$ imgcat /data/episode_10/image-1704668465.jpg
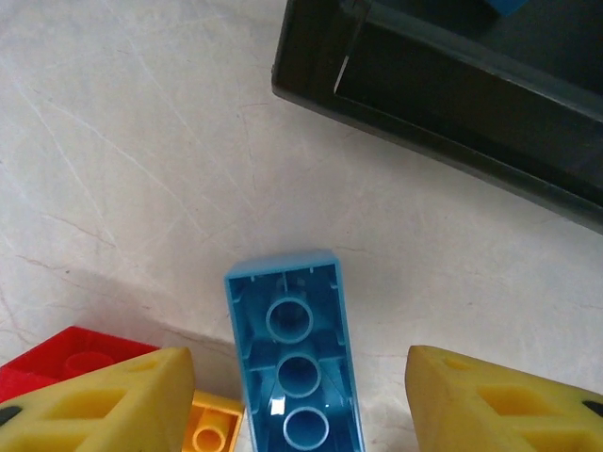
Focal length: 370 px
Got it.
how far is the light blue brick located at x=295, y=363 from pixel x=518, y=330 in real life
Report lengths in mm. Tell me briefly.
Estimated: 79 millimetres.

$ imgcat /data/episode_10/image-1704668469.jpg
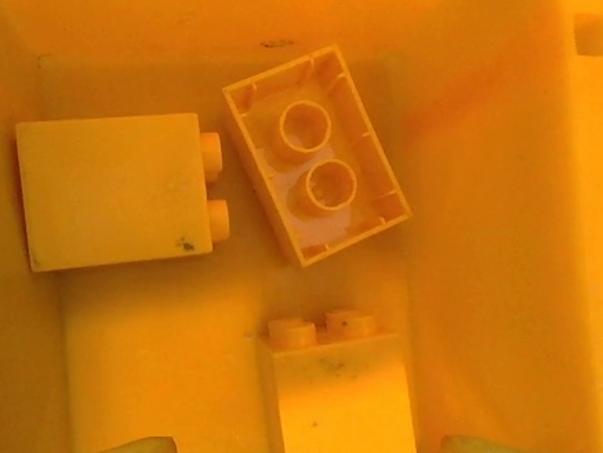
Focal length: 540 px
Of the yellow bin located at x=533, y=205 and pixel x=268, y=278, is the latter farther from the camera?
yes

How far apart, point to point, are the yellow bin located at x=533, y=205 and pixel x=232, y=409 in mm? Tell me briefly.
I get 96 millimetres.

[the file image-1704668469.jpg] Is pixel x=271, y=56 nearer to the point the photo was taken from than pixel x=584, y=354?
no

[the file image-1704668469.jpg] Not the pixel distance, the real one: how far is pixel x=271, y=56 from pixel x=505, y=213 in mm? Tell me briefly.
Best guess: 81 millimetres.

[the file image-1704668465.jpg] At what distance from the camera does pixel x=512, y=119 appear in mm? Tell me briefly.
About 85 millimetres.

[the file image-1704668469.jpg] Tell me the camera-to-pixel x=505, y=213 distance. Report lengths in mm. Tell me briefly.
Its depth is about 121 millimetres.

